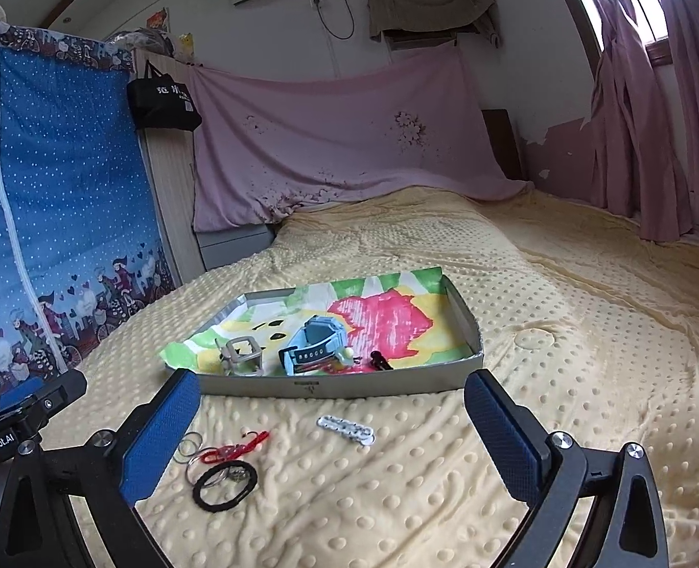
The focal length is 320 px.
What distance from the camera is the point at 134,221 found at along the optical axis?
1.032 m

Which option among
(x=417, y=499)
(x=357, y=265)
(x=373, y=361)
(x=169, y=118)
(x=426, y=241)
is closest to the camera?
(x=417, y=499)

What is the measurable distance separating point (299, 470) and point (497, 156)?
74.22 inches

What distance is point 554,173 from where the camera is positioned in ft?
4.276

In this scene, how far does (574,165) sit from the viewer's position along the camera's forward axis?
1089 mm

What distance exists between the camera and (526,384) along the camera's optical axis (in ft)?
0.804

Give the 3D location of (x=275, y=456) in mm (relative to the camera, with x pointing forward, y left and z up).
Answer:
(230, 60, -144)

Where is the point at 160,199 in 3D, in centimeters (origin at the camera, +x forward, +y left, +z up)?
(130.5, 92.2, 41.7)

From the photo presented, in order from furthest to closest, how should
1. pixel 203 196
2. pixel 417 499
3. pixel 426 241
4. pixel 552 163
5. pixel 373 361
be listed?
1. pixel 203 196
2. pixel 552 163
3. pixel 426 241
4. pixel 373 361
5. pixel 417 499

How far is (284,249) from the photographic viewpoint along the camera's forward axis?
995 millimetres

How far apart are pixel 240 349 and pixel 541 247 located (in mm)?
796

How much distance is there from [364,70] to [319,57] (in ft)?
0.981

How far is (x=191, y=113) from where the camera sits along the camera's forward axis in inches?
48.62

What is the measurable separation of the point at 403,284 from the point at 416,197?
93.2 cm

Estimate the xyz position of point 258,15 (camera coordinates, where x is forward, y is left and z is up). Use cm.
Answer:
(149.2, 58.1, 184.0)

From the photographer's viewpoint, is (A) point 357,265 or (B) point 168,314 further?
(A) point 357,265

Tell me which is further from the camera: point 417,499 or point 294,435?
point 294,435

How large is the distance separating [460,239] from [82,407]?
828mm

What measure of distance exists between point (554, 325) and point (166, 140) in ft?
5.831

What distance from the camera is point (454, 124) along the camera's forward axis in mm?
1586

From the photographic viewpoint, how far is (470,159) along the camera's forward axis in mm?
1609

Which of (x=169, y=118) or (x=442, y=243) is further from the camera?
(x=169, y=118)

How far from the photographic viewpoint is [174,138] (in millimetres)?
1401
